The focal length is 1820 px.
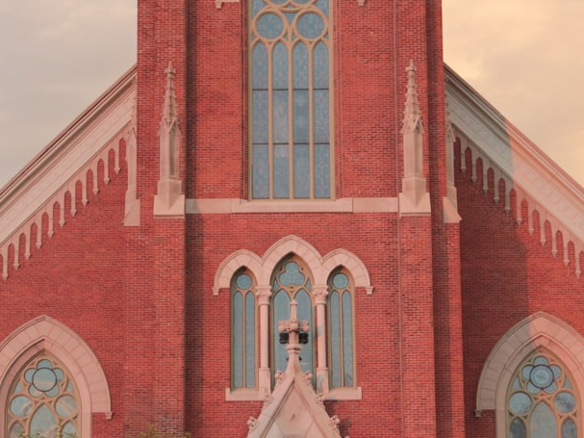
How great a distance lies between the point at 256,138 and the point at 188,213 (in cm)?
243

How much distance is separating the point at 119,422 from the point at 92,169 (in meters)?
5.94

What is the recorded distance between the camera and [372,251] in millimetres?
39682

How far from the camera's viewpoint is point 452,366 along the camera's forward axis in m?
39.1

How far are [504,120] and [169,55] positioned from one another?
26.3 feet

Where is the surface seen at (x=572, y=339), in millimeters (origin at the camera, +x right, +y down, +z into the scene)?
(6367, 2726, 41131)

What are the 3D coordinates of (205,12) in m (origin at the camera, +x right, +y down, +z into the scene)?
(-1.95, -4.65, 40.85)

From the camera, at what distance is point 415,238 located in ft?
128

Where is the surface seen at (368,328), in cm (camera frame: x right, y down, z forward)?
(167, 238, 3932)

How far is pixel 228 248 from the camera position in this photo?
1561 inches

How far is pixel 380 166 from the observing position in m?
40.1

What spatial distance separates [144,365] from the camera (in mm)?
38698

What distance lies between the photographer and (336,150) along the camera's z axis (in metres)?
40.4

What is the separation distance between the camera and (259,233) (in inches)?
1566

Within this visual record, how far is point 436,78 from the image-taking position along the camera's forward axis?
4059 cm

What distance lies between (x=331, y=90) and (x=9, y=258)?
8.30 meters

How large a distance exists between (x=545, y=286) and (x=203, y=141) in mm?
8509

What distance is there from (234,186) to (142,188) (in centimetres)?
201
